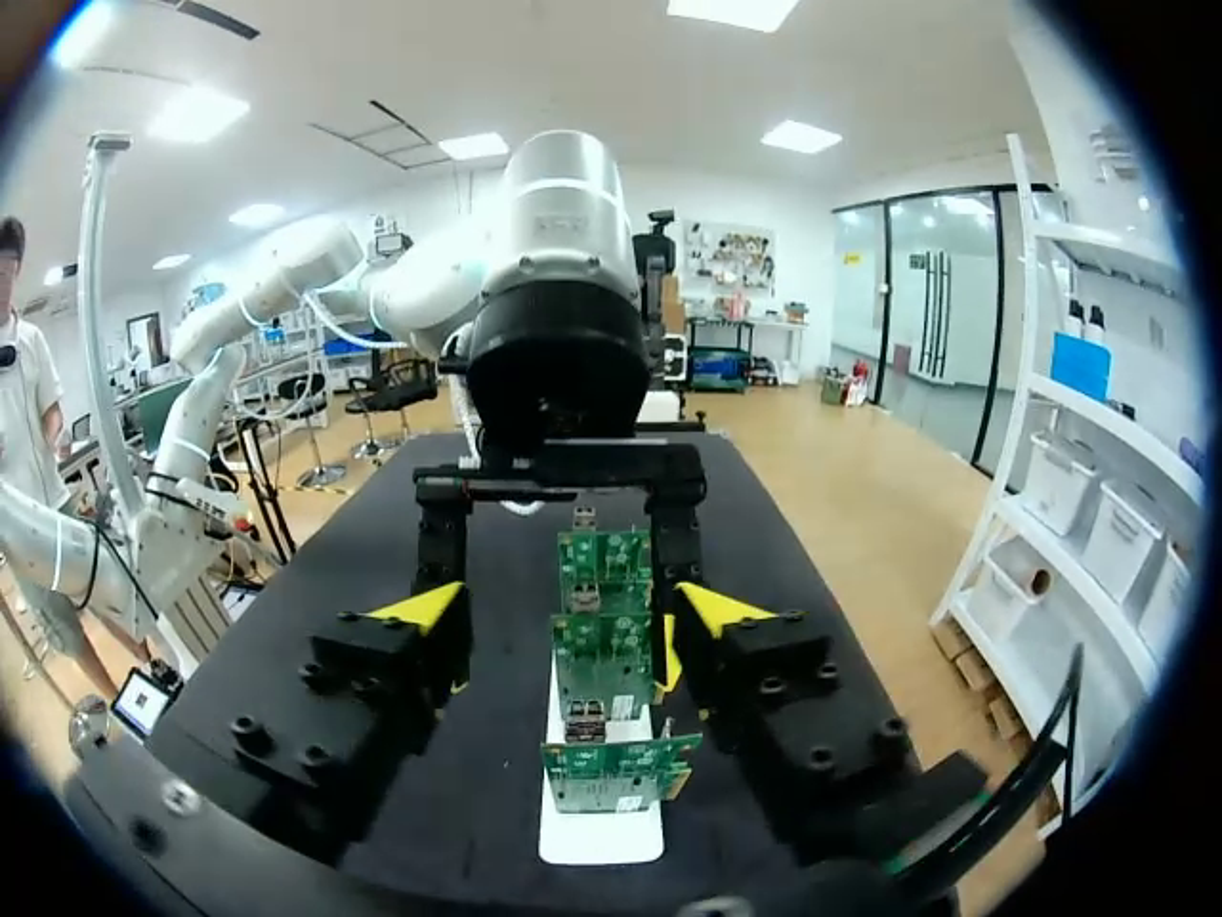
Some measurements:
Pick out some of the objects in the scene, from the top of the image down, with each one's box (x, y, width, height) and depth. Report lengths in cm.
- tool pegboard: [682, 220, 95, 91]; 379.6 cm
- black office chair: [369, 357, 70, 88]; 253.1 cm
- black office chair: [277, 373, 71, 114]; 241.3 cm
- black office chair: [346, 373, 51, 89]; 296.7 cm
- green circuit board: [552, 529, 103, 191]; 20.0 cm
- green circuit board: [542, 736, 159, 78]; 13.8 cm

